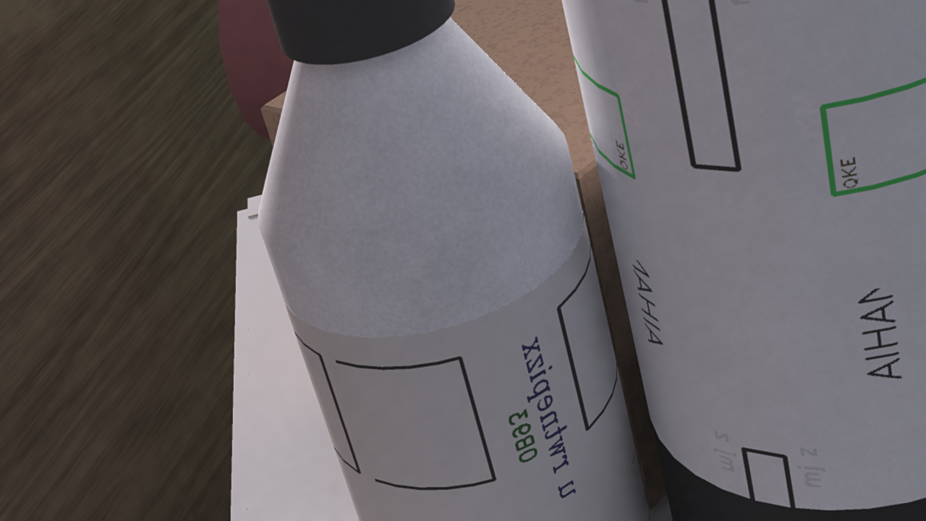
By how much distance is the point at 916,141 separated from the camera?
0.775ft

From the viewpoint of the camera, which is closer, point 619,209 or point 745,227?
point 745,227

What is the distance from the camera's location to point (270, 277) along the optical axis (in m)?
0.467

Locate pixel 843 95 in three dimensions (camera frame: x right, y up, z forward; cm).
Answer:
(5.5, 2.4, 23.1)

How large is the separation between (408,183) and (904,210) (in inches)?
3.05

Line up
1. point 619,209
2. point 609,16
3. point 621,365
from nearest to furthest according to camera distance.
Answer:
point 609,16
point 619,209
point 621,365

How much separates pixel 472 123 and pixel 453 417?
51mm

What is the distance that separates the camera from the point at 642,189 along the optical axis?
25.8cm

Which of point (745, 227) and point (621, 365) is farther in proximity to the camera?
point (621, 365)

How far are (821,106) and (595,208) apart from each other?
80 mm

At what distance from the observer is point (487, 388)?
273 mm

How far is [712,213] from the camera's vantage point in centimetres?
24.9

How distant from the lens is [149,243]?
3.553ft

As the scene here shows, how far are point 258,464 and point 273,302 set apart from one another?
0.075 meters

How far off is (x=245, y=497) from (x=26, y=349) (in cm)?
61.3

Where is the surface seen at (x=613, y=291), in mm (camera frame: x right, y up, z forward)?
(30, -6, 317)

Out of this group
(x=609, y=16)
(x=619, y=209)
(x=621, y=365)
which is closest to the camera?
(x=609, y=16)

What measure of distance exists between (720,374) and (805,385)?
0.015m

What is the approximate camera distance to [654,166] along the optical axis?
25.2 cm

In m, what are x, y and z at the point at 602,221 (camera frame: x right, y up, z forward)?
(0.027, 0.007, 0.309)

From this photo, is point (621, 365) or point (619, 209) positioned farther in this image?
point (621, 365)

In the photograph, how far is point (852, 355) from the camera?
255mm

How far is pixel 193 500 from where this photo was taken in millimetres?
1127
